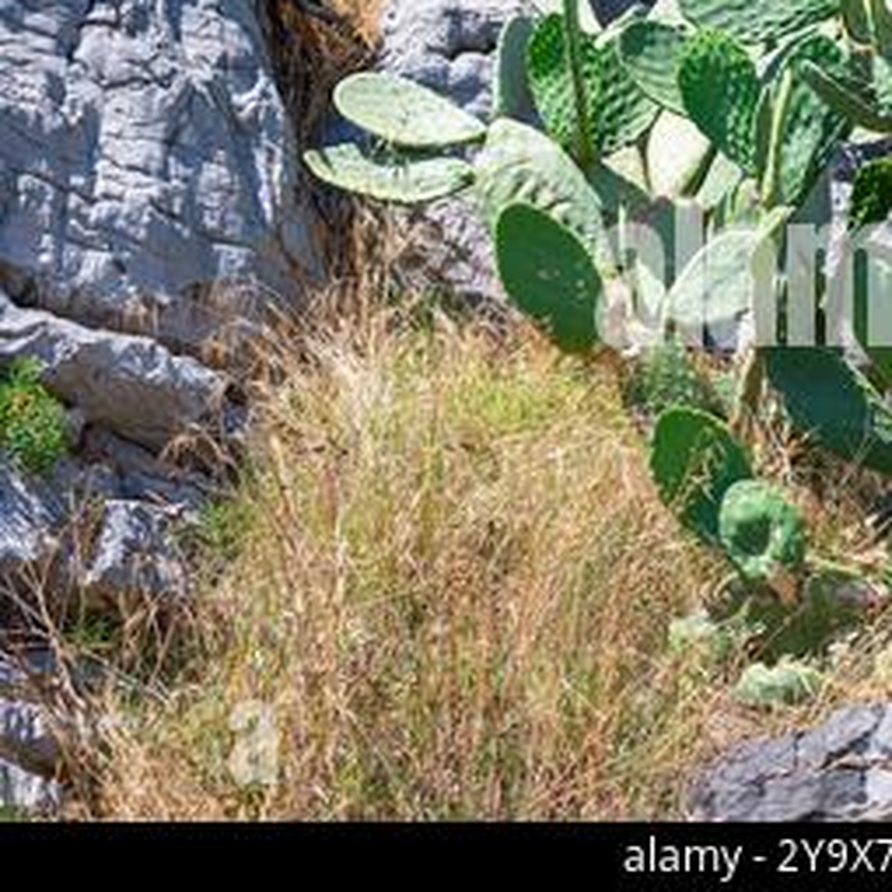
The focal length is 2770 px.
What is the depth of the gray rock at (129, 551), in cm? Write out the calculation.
Opposite edges: (81, 574), (191, 574)
Actual span ≈ 23.4 cm
Span in the image = 191 − 81 = 110 px
Depth = focal length × actual span ÷ span in the image = 2770 × 23.4 ÷ 110 = 589.3 cm
